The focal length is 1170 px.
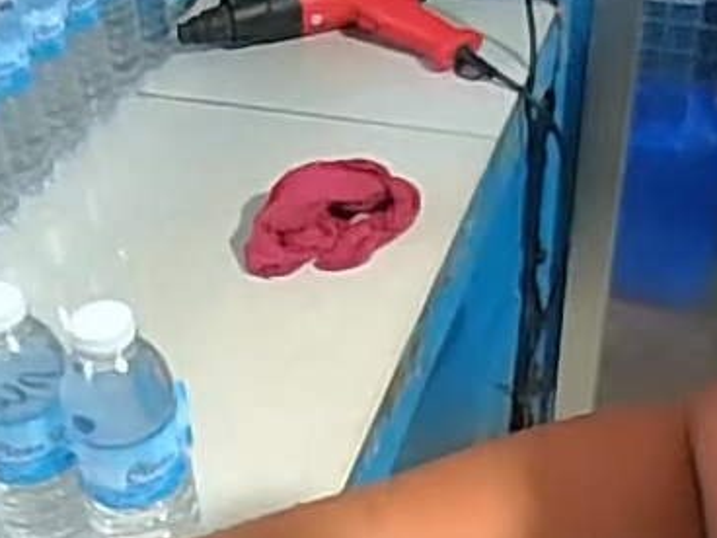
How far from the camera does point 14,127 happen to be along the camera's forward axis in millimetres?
1009

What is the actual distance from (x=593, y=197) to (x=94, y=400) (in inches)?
38.44

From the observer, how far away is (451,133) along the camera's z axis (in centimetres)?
109.7

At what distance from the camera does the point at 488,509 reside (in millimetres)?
411

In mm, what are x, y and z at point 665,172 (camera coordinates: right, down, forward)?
(552, -172, 2169)

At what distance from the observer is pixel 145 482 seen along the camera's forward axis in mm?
594

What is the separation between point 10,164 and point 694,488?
2.422 ft

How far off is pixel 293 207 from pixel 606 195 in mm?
653

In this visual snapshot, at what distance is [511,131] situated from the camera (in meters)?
1.140

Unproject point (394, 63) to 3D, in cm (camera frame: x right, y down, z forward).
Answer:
(3.4, -20.2, 117.2)

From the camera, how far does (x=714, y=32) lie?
2.145 metres

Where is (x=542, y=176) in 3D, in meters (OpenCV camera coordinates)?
(0.212, -0.106, 1.382)

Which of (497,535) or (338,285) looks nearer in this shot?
(497,535)

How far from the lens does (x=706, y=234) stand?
220.5 centimetres

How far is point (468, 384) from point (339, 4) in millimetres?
588

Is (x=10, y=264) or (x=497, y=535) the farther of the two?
(x=10, y=264)

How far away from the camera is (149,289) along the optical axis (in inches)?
37.31

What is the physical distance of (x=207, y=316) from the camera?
2.960 ft

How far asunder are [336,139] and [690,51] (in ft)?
4.049

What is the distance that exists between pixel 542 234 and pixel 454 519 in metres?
1.086
